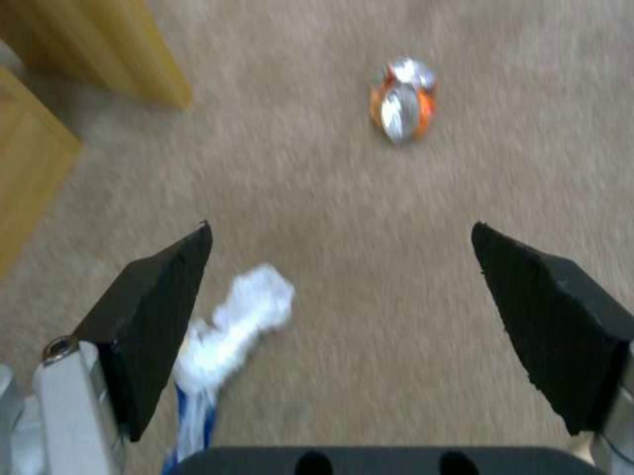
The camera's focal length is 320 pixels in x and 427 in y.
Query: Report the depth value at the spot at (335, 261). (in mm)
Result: I'd estimate 378 mm.
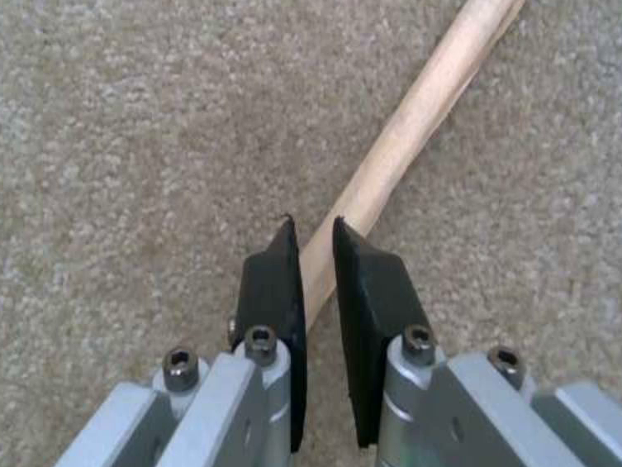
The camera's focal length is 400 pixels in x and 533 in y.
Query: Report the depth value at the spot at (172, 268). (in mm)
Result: I'd estimate 138 mm.
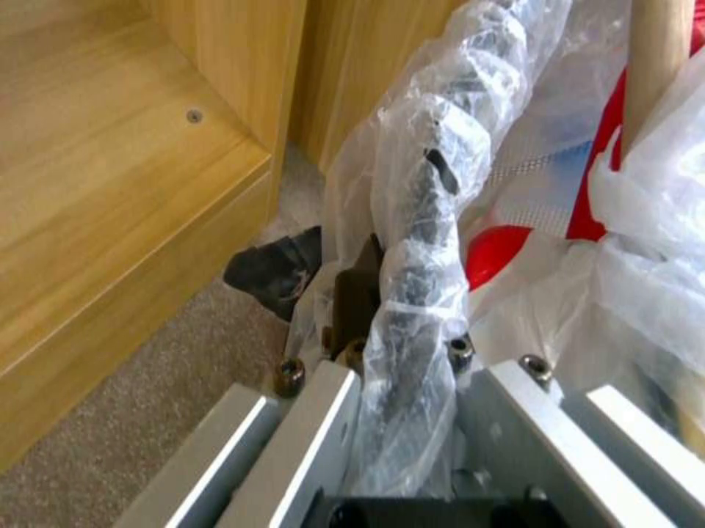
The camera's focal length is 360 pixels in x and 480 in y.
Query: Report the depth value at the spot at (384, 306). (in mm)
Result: I'd estimate 100 mm.
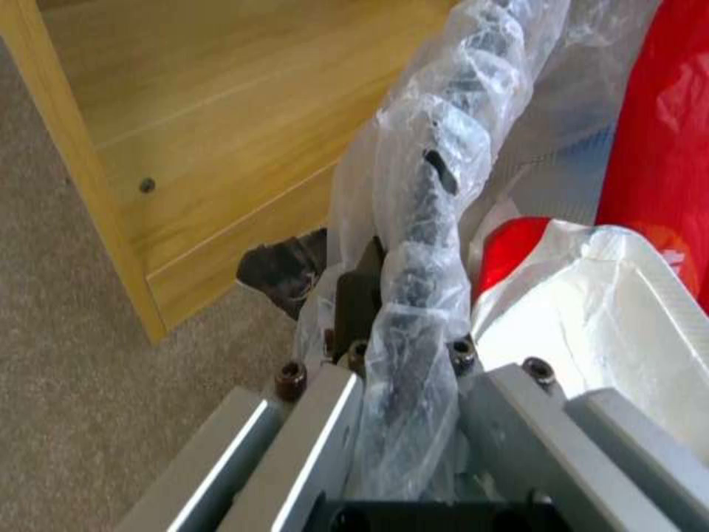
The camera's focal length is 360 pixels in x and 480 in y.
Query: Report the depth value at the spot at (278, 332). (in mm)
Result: I'd estimate 400 mm.
